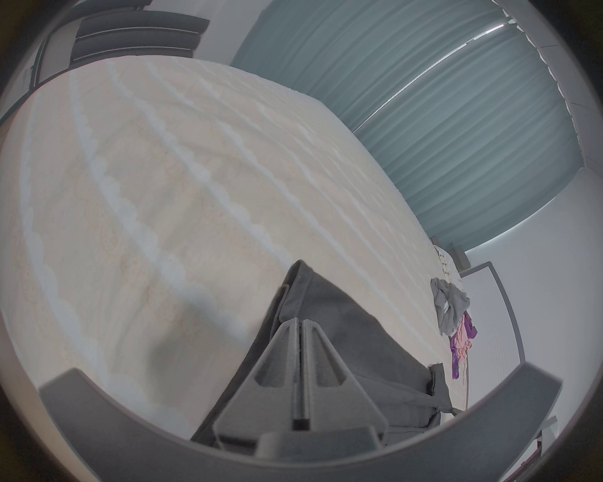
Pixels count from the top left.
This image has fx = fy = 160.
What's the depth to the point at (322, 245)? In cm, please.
20.4 centimeters
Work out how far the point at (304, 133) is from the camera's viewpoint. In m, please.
0.359 meters
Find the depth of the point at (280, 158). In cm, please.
23.3 centimeters
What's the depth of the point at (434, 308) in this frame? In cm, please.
45.3 centimeters
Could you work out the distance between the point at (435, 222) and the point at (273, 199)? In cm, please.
190.5 centimeters
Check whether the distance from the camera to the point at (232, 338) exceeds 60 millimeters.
Yes
